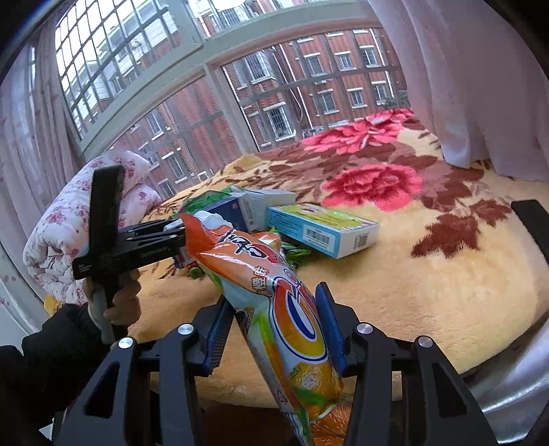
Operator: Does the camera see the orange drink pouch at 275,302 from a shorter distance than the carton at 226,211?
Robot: yes
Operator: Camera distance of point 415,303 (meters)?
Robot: ~0.16 meters
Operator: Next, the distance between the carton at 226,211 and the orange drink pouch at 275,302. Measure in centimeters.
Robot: ~21 centimeters
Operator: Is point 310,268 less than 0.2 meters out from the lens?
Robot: no
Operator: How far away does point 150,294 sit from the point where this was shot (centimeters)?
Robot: ~32 centimeters
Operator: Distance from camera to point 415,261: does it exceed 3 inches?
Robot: yes
